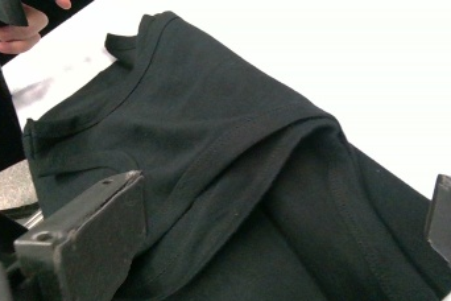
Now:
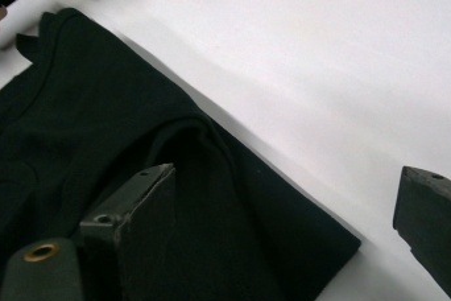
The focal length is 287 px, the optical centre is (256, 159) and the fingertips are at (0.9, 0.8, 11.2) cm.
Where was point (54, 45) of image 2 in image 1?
[156, 44]
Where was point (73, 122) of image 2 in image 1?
[176, 115]
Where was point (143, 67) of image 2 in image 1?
[252, 69]
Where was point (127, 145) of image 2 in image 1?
[255, 137]
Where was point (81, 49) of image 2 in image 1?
[182, 48]
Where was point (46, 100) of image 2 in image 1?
[145, 95]
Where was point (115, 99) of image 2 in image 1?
[224, 95]
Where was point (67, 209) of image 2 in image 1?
[177, 196]
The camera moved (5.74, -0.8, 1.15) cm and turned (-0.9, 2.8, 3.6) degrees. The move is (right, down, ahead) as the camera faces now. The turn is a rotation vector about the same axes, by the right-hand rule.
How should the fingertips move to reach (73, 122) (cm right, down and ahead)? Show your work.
Match in image 1: (176, 115)
Lens distortion: small
Without the rotation = (176, 115) rotated by (0.9, -2.8, -3.6) degrees = (158, 115)
Parallax in x = 158 - 73 = 85 px
Pixels from centre = 158 - 256 = -98 px
Depth = (focal length · move right - pixels from centre · move ahead) / parallax = (287 · 5.74 - (-98) · 1.15) / 85 = (1647.38 - (-112.7)) / 85 = 1760.08 / 85 = 20.7 cm
Right of the camera = (x - centre x) · depth / focal length = (73 - 256) · 20.7 / 287 = -13.2 cm
Down from the camera = (y - centre y) · depth / focal length = (122 - 159) · 20.7 / 287 = -2.7 cm
Offset = (right, down, depth) - fingertips = (-13.2, -2.7, 20.7) - (0.9, 0.8, 11.2) = (-14.1, -3.5, 9.5) cm
Between the fingers? no
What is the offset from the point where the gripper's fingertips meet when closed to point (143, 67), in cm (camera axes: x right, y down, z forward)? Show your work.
Match in image 1: (252, 69)
Lens distortion: small
Without the rotation = (252, 69) rotated by (0.9, -2.8, -3.6) degrees = (232, 65)
Parallax in x = 232 - 143 = 89 px
Pixels from centre = 232 - 256 = -24 px
Depth = (focal length · move right - pixels from centre · move ahead) / parallax = (287 · 5.74 - (-24) · 1.15) / 89 = (1647.38 - (-27.6)) / 89 = 1674.98 / 89 = 18.8 cm
Right of the camera = (x - centre x) · depth / focal length = (143 - 256) · 18.8 / 287 = -7.4 cm
Down from the camera = (y - centre y) · depth / focal length = (67 - 159) · 18.8 / 287 = -6.0 cm
Offset = (right, down, depth) - fingertips = (-7.4, -6.0, 18.8) - (0.9, 0.8, 11.2) = (-8.3, -6.8, 7.6) cm
Between the fingers? no
